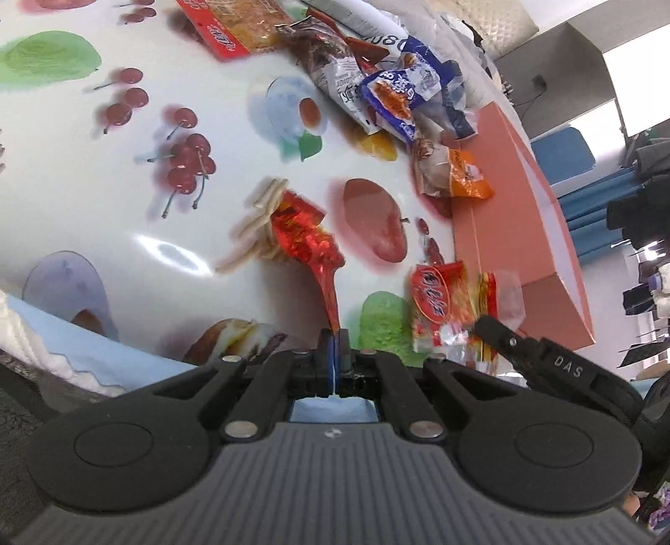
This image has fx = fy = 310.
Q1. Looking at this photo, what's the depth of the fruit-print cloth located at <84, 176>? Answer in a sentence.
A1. Measured from the camera, the fruit-print cloth located at <84, 176> is 123 millimeters away.

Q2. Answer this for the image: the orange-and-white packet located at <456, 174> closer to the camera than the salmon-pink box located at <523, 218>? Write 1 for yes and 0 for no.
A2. 0

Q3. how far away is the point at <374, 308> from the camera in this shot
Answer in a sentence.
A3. The point at <374, 308> lies at roughly 237 millimeters from the camera.

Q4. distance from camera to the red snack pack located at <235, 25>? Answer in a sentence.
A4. The red snack pack located at <235, 25> has a depth from the camera of 250 millimeters.

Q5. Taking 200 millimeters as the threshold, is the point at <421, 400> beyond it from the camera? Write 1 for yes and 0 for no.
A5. 0

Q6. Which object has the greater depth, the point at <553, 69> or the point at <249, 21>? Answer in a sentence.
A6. From the camera's viewpoint, the farther of the point at <553, 69> and the point at <249, 21> is the point at <553, 69>.

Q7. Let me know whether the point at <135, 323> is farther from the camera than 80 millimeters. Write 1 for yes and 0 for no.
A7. 1

